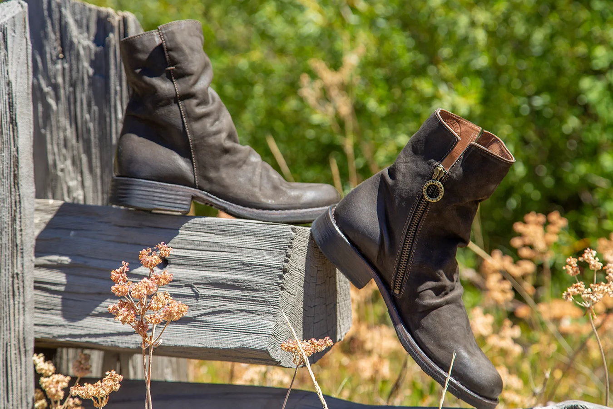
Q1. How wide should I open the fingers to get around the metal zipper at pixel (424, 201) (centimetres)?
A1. 1.1 centimetres

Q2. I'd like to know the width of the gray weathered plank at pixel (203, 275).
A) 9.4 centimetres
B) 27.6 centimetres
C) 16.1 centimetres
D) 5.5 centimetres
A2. C) 16.1 centimetres

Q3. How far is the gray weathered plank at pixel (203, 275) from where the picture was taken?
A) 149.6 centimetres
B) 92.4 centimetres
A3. B) 92.4 centimetres

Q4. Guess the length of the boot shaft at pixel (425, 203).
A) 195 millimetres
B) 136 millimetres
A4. A) 195 millimetres

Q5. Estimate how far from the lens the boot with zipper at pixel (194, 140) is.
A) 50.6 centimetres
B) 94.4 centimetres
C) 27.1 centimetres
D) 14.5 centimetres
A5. B) 94.4 centimetres

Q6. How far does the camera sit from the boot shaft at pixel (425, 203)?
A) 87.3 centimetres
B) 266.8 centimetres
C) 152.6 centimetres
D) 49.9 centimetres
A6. A) 87.3 centimetres

